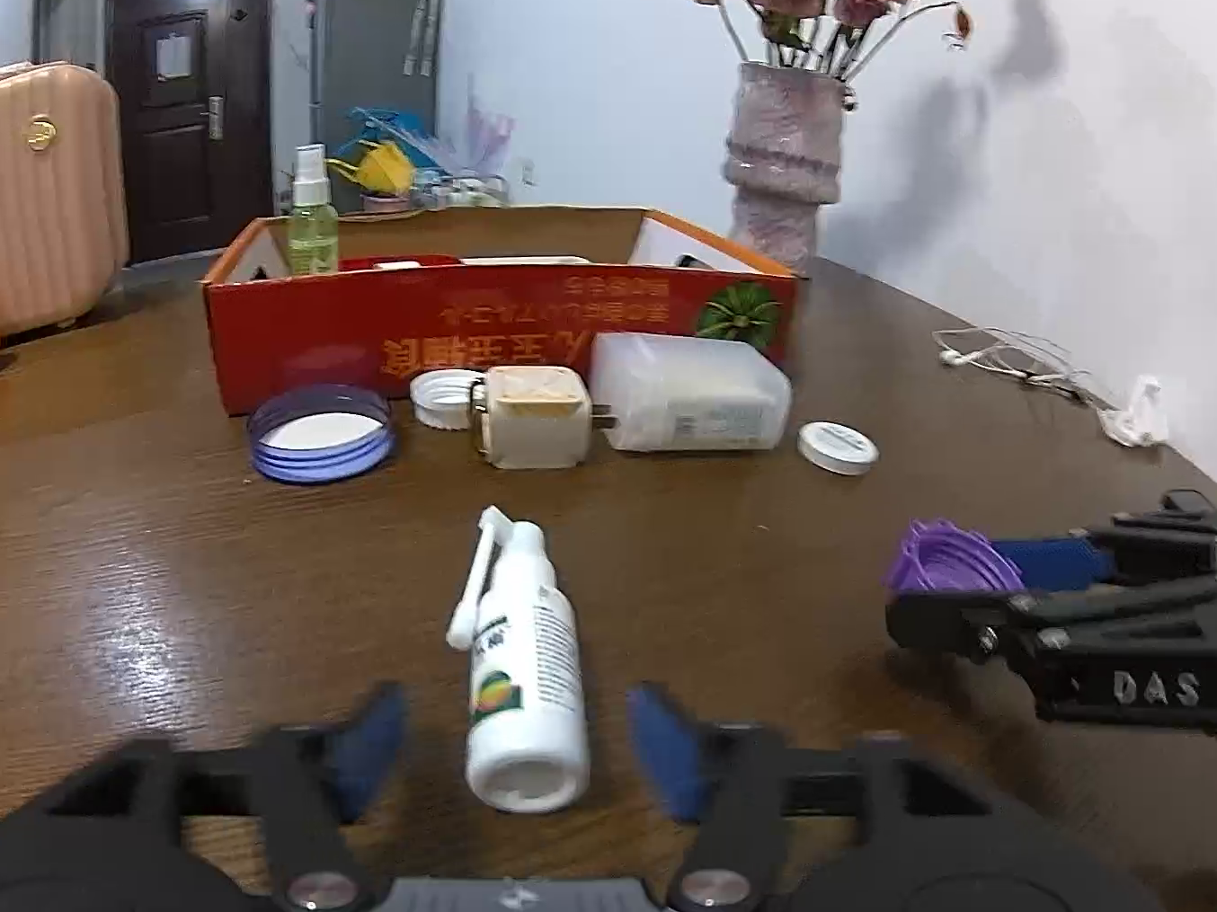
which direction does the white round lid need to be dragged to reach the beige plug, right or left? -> left
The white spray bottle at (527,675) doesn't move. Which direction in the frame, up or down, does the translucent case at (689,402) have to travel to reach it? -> down
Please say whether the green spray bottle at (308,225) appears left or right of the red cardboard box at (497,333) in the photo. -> left
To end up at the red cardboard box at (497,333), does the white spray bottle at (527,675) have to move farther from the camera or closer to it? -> farther
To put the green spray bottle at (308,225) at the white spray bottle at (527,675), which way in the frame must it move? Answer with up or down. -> down
